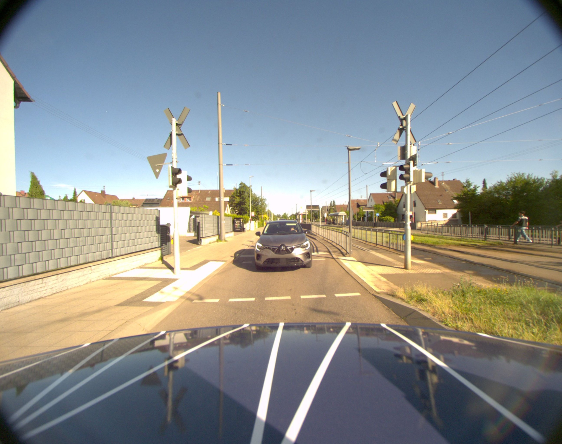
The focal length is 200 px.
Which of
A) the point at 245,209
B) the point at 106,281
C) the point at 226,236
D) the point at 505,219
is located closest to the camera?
the point at 106,281

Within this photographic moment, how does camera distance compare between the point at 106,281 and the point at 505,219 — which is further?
the point at 505,219

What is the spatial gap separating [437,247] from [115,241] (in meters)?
13.9

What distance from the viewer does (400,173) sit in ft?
18.1

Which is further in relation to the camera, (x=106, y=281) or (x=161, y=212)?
(x=161, y=212)

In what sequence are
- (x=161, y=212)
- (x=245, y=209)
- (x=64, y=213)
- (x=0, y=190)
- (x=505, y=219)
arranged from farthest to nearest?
1. (x=245, y=209)
2. (x=505, y=219)
3. (x=161, y=212)
4. (x=0, y=190)
5. (x=64, y=213)

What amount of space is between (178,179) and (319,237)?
13.2 m

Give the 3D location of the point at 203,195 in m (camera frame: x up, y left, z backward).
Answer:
(7.79, 21.41, -53.53)

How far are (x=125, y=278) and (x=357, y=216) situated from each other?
64.1m

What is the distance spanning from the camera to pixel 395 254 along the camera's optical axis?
889 cm

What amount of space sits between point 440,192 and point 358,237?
3913cm

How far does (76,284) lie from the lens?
14.4 feet

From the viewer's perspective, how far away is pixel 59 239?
4.12 metres

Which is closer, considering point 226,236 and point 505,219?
point 226,236

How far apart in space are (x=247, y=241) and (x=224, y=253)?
597cm

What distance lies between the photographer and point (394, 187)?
230 inches

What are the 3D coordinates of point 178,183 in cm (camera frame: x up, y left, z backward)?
(118, 299, -571)

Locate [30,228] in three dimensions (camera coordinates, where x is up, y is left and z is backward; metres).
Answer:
(-0.07, 4.64, -3.64)

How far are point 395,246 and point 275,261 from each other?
6.31 m

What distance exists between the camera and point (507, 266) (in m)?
6.55

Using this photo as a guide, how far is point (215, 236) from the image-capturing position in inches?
581

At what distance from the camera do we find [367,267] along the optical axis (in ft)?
21.8

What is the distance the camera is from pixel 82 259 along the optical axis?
4.60 m
